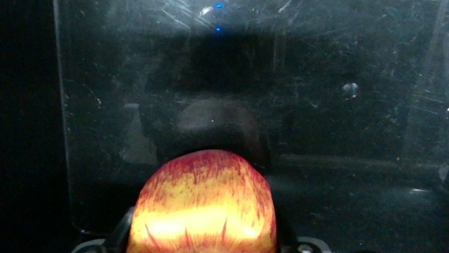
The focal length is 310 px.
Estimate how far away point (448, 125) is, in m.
0.167
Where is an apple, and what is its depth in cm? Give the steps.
Pixel: (203, 230)
Edges: (132, 219), (275, 219)
Apparent size = 275 - 132 = 143 px
Actual size ≈ 5.9 cm
Depth = focal length · actual size / apparent size = 310 · 5.9 / 143 = 12.8 cm
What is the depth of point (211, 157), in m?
0.149
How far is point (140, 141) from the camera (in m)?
0.173
